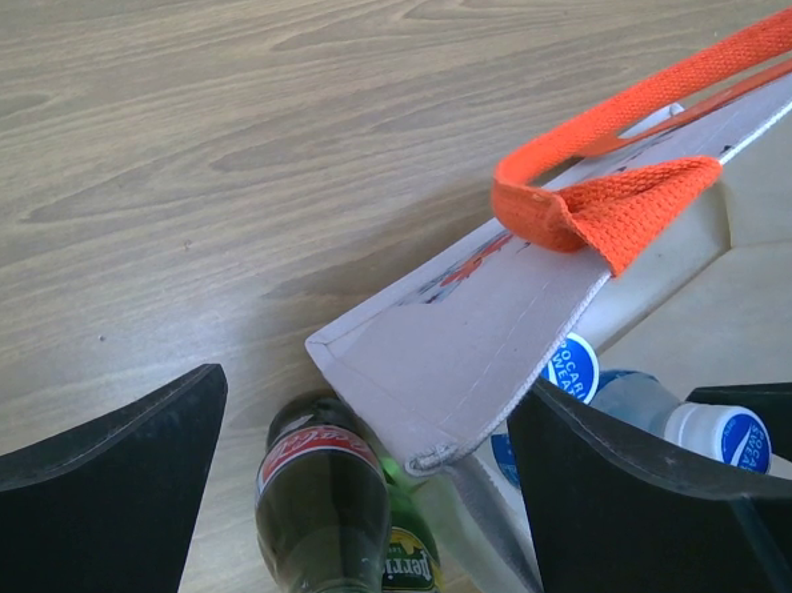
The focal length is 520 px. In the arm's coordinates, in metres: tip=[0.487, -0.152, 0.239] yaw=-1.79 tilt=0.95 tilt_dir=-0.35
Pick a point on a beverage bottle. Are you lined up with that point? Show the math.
Beverage bottle: pixel (323, 507)
Where the gripper would land if lowered straight down: (319, 358)
Error right in the picture ≈ -0.008 m
Error up in the picture ≈ -0.048 m
Picture right, in the arm's axes = (cos(yaw), sin(yaw)) = (cos(-1.79), sin(-1.79)) = (-0.217, -0.976)
Picture up, in the arm's axes = (-sin(yaw), cos(yaw)) = (0.976, -0.217)
Move = error right · picture right + error up · picture up = -0.008 · (-0.217, -0.976) + (-0.048) · (0.976, -0.217) = (-0.045, 0.018) m
New position = tip + move = (0.487, -0.152) + (-0.045, 0.018) = (0.442, -0.134) m
Length of the move = √((-0.045)² + 0.018²) = 0.048 m
Lined up (within 0.02 m)? 0.048 ≥ 0.02, so no
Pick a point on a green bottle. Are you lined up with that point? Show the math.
Green bottle: pixel (412, 583)
Where the gripper would land if lowered straight down: (319, 358)
Error right in the picture ≈ 0.036 m
Error up in the picture ≈ -0.097 m
Picture right, in the arm's axes = (cos(yaw), sin(yaw)) = (cos(-1.79), sin(-1.79)) = (-0.217, -0.976)
Picture up, in the arm's axes = (-sin(yaw), cos(yaw)) = (0.976, -0.217)
Move = error right · picture right + error up · picture up = 0.036 · (-0.217, -0.976) + (-0.097) · (0.976, -0.217) = (-0.102, -0.014) m
New position = tip + move = (0.487, -0.152) + (-0.102, -0.014) = (0.385, -0.166) m
Length of the move = √((-0.102)² + (-0.014)²) = 0.103 m
Lined up (within 0.02 m)? 0.103 ≥ 0.02, so no
